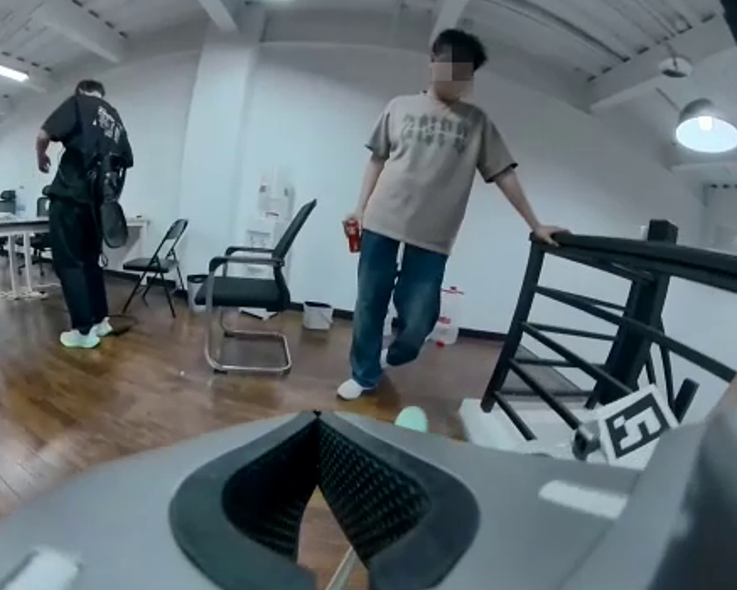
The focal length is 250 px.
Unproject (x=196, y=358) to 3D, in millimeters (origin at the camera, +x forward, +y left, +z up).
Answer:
(1202, 958, -370)

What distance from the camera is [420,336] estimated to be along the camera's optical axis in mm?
1185

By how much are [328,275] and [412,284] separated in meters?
1.30

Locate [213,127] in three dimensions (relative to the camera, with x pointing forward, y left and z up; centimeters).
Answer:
(165.1, 124.6, 145.4)

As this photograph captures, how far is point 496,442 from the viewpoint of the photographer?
102.0cm

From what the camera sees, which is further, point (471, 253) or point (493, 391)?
point (471, 253)

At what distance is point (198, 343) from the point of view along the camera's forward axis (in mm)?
1359

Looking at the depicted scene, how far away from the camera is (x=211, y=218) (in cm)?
186.5

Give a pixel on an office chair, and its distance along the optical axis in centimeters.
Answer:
(260, 295), 118.7 centimeters

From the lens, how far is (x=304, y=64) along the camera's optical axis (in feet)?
5.68

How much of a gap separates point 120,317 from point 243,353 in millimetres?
1030

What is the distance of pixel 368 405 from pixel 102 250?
5.722 ft

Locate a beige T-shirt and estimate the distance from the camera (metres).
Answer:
(435, 196), 1.009 metres

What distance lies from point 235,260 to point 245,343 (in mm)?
727

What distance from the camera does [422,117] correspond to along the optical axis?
0.94m

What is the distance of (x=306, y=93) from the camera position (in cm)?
181.4

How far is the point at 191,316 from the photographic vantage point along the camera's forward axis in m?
1.67

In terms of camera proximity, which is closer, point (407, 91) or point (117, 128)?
point (117, 128)
